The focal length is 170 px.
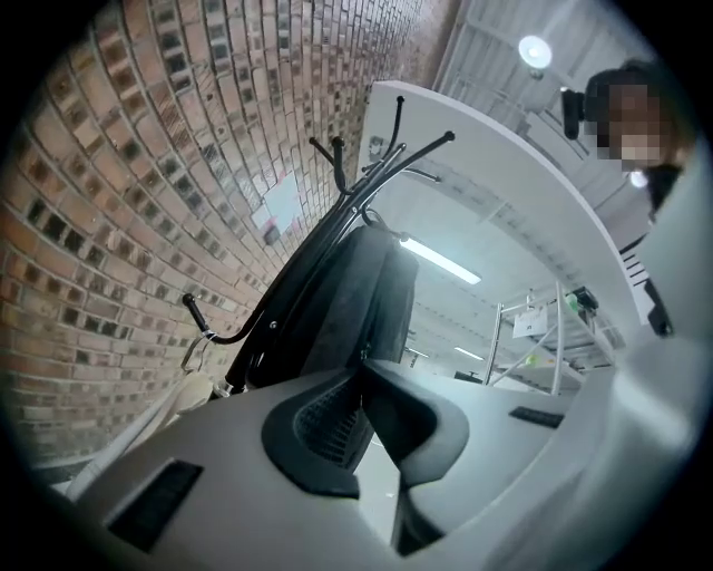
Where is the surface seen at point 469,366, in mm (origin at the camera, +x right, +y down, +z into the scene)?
(3148, 2346, 4003)

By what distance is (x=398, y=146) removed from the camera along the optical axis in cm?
44.7

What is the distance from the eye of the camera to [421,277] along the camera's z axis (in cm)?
310.8

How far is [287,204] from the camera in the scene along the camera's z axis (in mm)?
814

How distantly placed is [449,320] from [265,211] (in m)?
4.341

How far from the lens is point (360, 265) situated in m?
0.159

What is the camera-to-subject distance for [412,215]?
2016 mm

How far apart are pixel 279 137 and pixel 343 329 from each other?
2.588 ft

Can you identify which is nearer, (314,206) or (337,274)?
(337,274)

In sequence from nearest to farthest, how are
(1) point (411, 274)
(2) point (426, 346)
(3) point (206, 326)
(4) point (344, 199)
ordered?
1. (1) point (411, 274)
2. (3) point (206, 326)
3. (4) point (344, 199)
4. (2) point (426, 346)

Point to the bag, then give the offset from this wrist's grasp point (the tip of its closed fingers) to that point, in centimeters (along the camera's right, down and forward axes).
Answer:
(363, 294), offset (-0.4, -4.4, 3.6)

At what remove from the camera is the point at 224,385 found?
0.586 ft

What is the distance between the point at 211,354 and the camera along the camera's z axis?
74.3 centimetres

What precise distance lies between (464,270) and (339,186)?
194.9 centimetres

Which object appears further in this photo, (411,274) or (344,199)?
(344,199)

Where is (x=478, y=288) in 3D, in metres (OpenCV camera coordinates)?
(2.051, 0.075, 2.534)

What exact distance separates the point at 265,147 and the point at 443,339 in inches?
196.50

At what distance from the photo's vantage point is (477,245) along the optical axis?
73.93 inches
